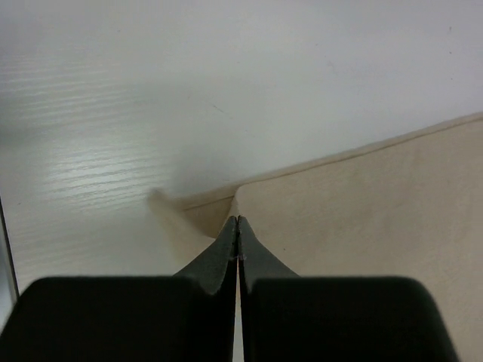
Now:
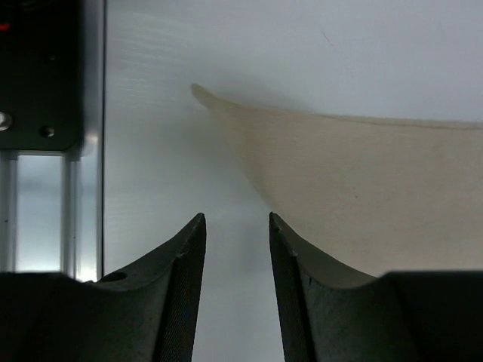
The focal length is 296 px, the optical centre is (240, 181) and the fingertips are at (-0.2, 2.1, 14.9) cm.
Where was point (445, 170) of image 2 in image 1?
[368, 194]
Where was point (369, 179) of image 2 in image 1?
[293, 228]
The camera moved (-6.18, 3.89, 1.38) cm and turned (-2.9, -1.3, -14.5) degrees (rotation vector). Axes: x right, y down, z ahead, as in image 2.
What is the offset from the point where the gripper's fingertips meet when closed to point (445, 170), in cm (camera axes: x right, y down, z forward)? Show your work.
In image 1: (368, 194)
Lens distortion: small
With the camera's turn undone = (368, 194) rotated by (2.9, 1.3, 14.5) degrees = (370, 212)
Shift in x = 370 − 445 = -75 px
Pixels from centre = 370 − 240 = 130 px
Depth = (focal length × move right − pixels from centre × move ahead) / shift = (296 × (-6.18) − 130 × 1.38) / (-75) = (-1829.28 − 179.4) / (-75) = -2008.68 / (-75) = 26.8 cm
Right of the camera ≈ 18.9 cm
Down from the camera ≈ -1.1 cm
From the fingertips = (right, down, depth) − fingertips = (18.9, -1.1, 26.8) − (-0.2, 2.1, 14.9) = (19.1, -3.2, 11.9) cm
Would closing now pinch that exact spot? no
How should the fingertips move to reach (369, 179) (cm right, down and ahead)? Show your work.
In image 1: (293, 228)
Lens distortion: small
With the camera's turn undone = (293, 228) rotated by (2.9, 1.3, 14.5) degrees = (288, 226)
Shift in x = 288 − 369 = -81 px
Pixels from centre = 288 − 240 = 48 px
Depth = (focal length × move right − pixels from centre × move ahead) / shift = (296 × (-6.18) − 48 × 1.38) / (-81) = (-1829.28 − 66.24) / (-81) = -1895.52 / (-81) = 23.4 cm
Right of the camera = (x − centre x) × depth / focal length = (369 − 240) × 23.4 / 296 = 10.2 cm
Down from the camera = (y − centre y) × depth / focal length = (179 − 181) × 23.4 / 296 = -0.2 cm
From the fingertips = (right, down, depth) − fingertips = (10.2, -0.2, 23.4) − (-0.2, 2.1, 14.9) = (10.4, -2.3, 8.5) cm
Would closing now pinch that exact spot? no
